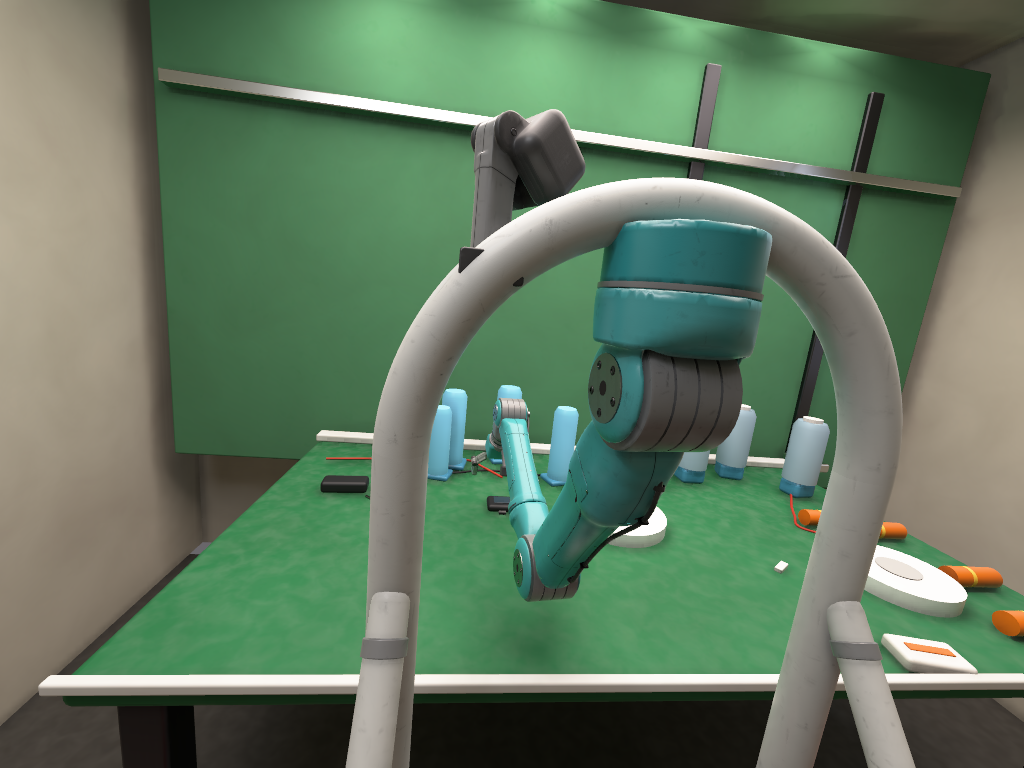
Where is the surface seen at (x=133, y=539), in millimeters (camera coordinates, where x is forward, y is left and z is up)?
(1657, 1497, -615)

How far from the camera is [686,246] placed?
343mm

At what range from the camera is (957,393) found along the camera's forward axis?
184.2cm

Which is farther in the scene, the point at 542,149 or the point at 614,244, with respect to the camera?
the point at 542,149

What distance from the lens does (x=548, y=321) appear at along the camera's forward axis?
1745mm

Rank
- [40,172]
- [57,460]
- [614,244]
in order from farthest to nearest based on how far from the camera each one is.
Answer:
[57,460], [40,172], [614,244]

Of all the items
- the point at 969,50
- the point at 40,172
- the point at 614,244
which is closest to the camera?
the point at 614,244

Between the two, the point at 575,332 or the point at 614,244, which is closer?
the point at 614,244

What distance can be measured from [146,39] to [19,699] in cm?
222.8

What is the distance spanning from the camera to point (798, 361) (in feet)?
6.198

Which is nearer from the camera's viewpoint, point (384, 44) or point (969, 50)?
point (384, 44)

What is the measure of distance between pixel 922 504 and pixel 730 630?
1.847 meters

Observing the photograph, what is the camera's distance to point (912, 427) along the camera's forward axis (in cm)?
201.5

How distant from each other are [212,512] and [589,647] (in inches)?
83.44

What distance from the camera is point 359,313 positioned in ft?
5.465

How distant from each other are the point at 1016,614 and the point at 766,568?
1.525 feet

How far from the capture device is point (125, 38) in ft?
4.738

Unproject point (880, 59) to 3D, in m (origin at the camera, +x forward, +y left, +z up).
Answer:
(1.665, -1.465, 1.290)

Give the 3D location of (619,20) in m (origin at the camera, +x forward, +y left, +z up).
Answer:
(1.549, -0.397, 1.344)

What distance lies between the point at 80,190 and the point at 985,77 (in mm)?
3392

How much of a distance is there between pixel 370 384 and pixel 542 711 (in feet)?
4.378

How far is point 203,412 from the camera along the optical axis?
1.683 m

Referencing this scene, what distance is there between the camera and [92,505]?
4.781 feet
